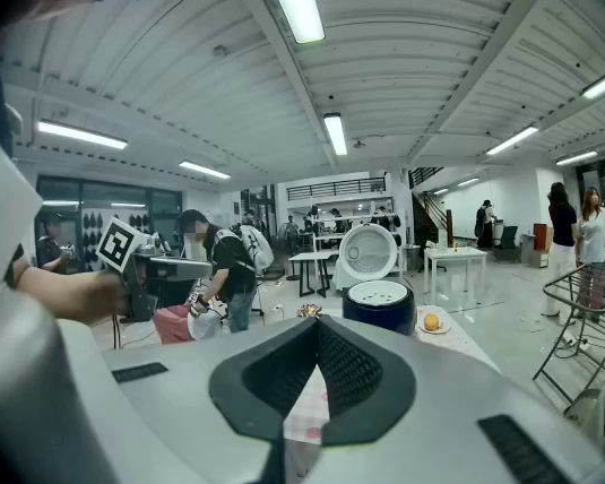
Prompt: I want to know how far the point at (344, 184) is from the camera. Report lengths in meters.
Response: 4.49 metres

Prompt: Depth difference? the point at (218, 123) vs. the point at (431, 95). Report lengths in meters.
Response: 0.70 metres

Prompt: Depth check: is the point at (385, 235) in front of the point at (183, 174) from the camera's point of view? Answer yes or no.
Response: yes

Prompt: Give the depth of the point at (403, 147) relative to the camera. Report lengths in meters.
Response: 3.09 metres

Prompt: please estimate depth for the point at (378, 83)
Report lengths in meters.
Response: 1.42 metres

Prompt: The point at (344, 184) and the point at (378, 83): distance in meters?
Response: 3.10 metres

